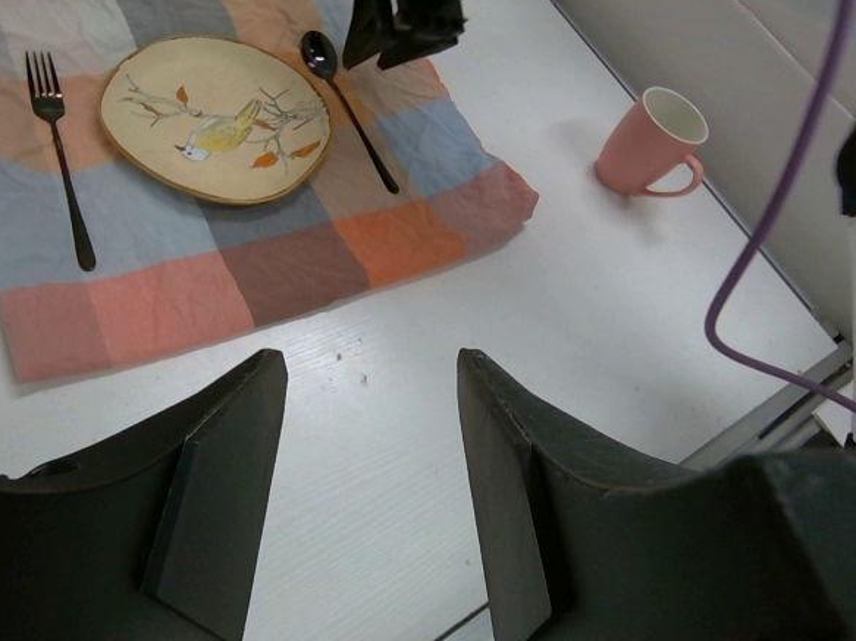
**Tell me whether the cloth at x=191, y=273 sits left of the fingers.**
yes

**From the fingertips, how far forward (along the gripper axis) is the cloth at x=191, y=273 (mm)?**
213

